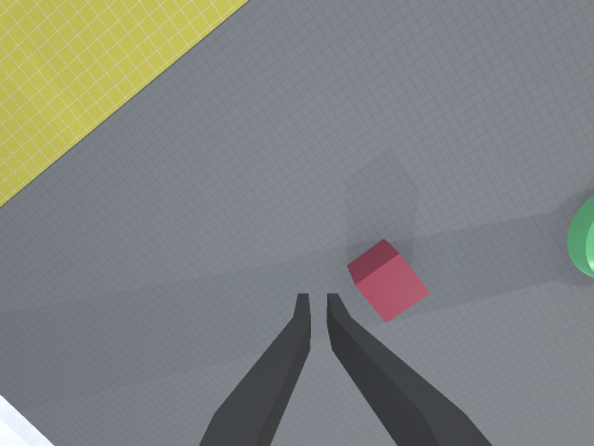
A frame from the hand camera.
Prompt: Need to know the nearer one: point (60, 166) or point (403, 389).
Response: Point (403, 389)

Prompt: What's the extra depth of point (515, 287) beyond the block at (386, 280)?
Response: 4.4 cm

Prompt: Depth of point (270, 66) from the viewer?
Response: 22.4 cm

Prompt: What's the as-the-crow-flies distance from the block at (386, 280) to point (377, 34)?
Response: 19.4 cm

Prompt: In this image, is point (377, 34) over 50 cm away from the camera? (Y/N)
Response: N

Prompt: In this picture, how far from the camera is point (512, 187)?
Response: 24.0 cm

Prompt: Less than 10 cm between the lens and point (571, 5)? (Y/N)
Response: N

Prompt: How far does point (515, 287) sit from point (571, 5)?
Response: 23.2 cm

